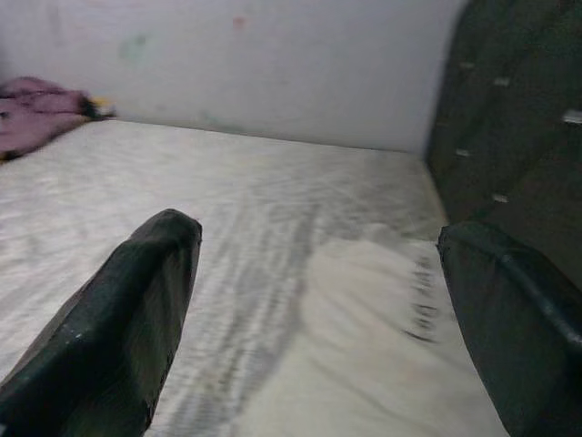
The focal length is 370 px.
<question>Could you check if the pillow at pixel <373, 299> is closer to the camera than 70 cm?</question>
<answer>Yes</answer>
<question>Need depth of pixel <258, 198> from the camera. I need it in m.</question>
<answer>Maybe 0.992 m.</answer>
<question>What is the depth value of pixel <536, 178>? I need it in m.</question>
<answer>About 0.529 m from the camera.</answer>
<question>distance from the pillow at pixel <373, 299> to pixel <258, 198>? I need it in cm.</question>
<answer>About 59.9 cm.</answer>
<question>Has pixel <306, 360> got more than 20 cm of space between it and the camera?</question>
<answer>Yes</answer>
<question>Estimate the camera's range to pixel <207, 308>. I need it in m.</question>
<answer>Roughly 0.637 m from the viewpoint.</answer>
